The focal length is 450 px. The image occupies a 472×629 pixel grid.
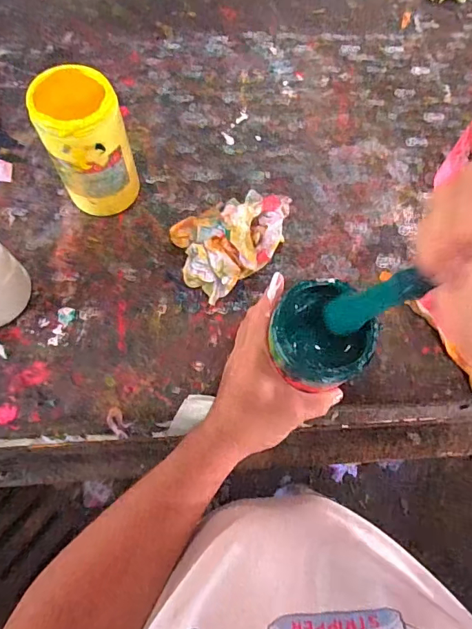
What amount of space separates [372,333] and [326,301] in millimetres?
49

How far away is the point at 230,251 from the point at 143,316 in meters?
0.136

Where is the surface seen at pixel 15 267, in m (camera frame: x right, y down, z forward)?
(-0.251, -0.053, 0.513)

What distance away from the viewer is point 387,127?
67.6 cm

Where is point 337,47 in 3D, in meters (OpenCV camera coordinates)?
(0.172, -0.450, 0.730)

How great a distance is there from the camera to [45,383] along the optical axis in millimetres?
534

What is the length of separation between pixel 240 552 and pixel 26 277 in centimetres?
39.2

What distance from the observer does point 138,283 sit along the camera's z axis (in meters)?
0.576

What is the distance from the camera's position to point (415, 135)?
2.204 ft

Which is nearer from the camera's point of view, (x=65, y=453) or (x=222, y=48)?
(x=65, y=453)

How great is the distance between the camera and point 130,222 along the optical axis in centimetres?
60.6

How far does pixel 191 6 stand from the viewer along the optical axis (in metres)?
0.756

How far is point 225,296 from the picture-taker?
1.857 ft

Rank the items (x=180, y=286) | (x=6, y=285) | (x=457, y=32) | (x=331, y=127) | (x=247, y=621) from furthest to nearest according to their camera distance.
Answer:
1. (x=457, y=32)
2. (x=331, y=127)
3. (x=180, y=286)
4. (x=6, y=285)
5. (x=247, y=621)

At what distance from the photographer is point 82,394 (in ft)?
1.739

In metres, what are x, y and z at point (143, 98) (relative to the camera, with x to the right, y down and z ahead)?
(-0.143, -0.334, 0.681)

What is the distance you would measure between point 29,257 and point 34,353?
5.32 inches

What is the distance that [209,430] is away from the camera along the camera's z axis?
43.1 centimetres

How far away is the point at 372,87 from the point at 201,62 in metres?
0.281

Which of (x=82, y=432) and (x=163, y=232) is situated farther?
(x=163, y=232)

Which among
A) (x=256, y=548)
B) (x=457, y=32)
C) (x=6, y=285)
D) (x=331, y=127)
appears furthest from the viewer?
(x=457, y=32)

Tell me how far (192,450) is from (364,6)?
802 millimetres

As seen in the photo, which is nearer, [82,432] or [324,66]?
[82,432]
